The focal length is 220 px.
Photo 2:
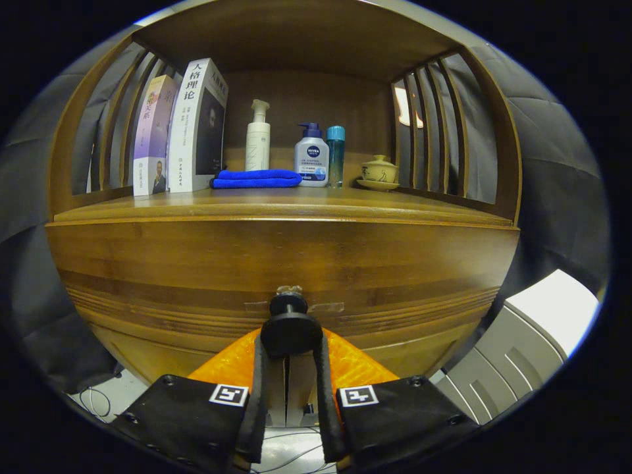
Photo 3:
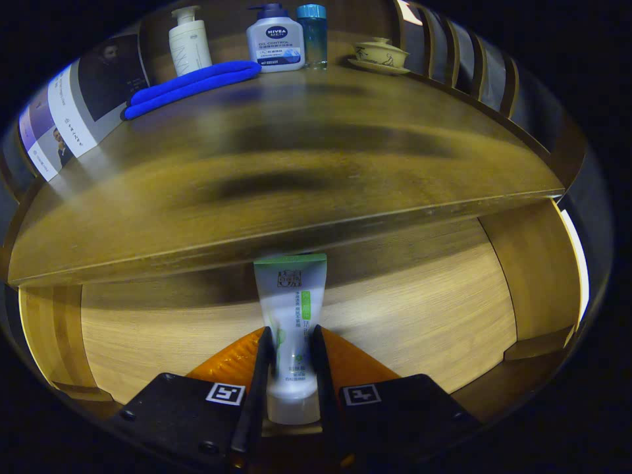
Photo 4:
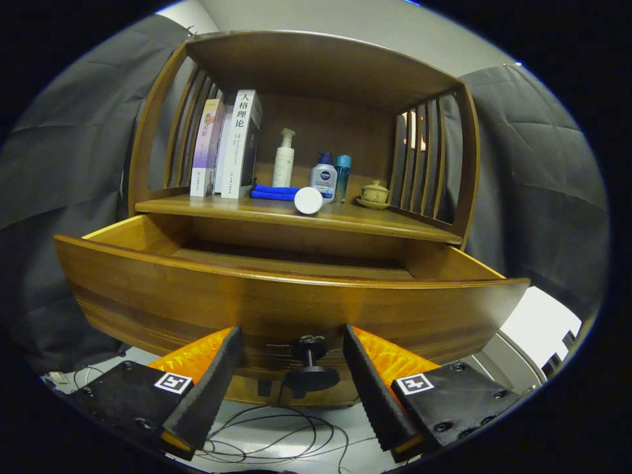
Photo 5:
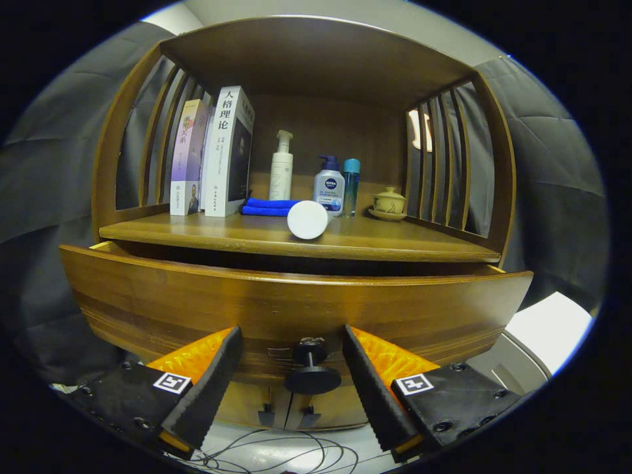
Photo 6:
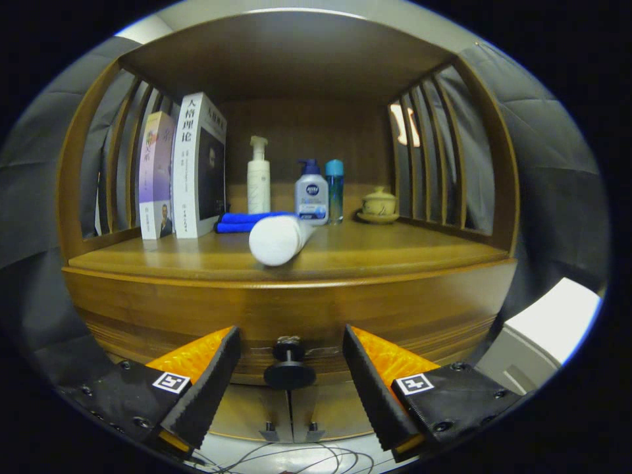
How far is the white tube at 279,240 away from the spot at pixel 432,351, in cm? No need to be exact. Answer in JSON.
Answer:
{"estimate_cm": 21}
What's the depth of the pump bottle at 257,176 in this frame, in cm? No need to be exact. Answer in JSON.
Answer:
{"estimate_cm": 37}
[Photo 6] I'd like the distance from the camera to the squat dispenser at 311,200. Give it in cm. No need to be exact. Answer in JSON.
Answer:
{"estimate_cm": 39}
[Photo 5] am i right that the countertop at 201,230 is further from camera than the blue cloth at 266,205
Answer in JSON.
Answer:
{"estimate": false}
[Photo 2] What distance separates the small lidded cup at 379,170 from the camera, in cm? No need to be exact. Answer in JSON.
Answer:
{"estimate_cm": 40}
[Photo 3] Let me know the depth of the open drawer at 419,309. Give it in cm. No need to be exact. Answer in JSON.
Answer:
{"estimate_cm": 15}
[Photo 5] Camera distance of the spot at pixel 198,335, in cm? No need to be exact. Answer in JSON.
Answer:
{"estimate_cm": 14}
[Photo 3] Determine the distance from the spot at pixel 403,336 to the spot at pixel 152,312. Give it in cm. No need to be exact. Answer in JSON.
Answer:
{"estimate_cm": 21}
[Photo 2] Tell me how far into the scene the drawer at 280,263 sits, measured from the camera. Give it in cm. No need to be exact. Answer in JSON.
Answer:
{"estimate_cm": 14}
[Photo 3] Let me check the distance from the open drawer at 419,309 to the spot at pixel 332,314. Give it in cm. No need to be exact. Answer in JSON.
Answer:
{"estimate_cm": 7}
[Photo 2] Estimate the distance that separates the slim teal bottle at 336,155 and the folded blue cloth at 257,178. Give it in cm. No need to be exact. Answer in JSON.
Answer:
{"estimate_cm": 17}
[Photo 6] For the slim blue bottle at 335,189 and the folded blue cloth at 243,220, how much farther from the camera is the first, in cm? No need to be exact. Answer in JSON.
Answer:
{"estimate_cm": 9}
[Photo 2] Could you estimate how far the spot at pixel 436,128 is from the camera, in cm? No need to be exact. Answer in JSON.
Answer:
{"estimate_cm": 32}
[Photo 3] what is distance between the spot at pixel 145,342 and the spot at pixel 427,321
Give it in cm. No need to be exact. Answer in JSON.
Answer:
{"estimate_cm": 24}
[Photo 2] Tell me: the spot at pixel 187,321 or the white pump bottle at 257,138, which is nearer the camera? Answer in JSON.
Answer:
{"estimate": "spot at pixel 187,321"}
